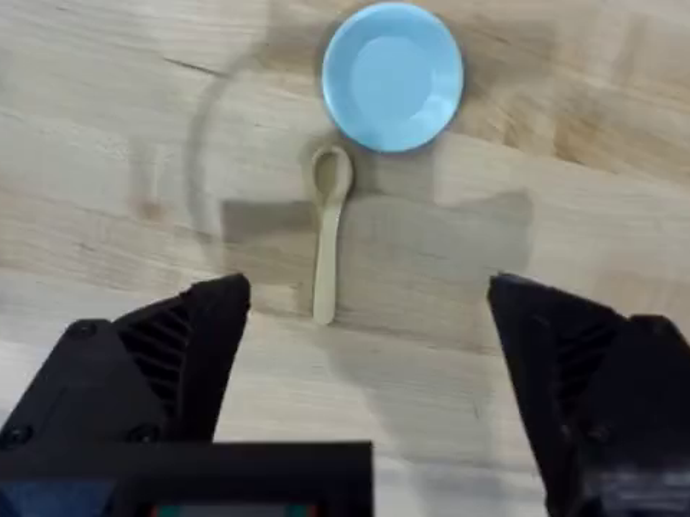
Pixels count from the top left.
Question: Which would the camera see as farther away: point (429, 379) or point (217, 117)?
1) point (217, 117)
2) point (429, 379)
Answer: 2

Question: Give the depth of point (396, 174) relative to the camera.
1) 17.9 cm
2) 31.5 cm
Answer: 2

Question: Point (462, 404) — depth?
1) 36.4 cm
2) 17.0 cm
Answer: 1

